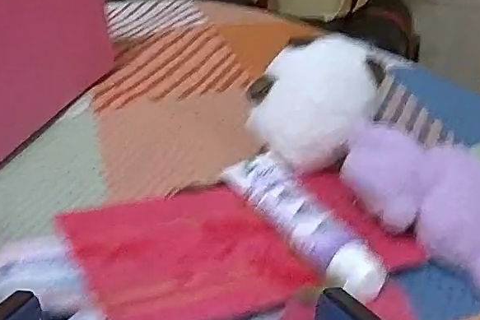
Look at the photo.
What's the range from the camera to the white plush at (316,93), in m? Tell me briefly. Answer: 0.338 m from the camera.
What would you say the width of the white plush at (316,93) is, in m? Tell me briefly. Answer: Close to 0.082 m.
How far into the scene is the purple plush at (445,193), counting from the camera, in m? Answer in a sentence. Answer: The camera is 0.298 m from the purple plush at (445,193).
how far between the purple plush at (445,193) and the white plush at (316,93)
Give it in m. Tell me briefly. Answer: ~0.091 m
